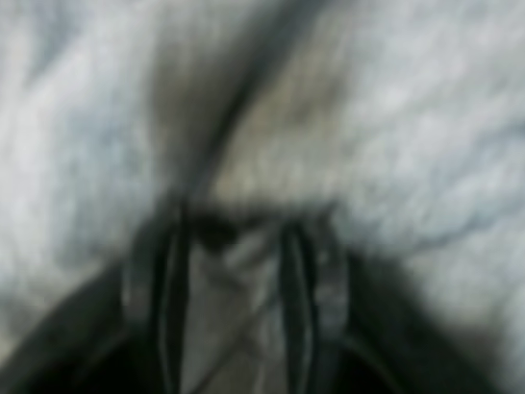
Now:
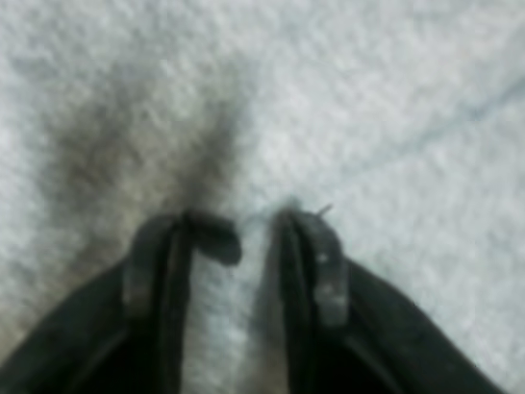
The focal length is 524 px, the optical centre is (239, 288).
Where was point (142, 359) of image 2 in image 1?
on the gripper
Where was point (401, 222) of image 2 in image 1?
out of view
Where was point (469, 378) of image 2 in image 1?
on the gripper
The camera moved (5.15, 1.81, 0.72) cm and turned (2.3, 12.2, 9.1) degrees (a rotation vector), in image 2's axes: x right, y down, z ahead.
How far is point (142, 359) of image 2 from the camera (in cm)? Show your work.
Same point in image 1: it moves with the camera, so can't triangulate
Estimated depth ≈ 8.5 cm
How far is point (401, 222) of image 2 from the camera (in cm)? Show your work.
Same point in image 1: out of view, so can't triangulate
Estimated depth ≈ 11.4 cm
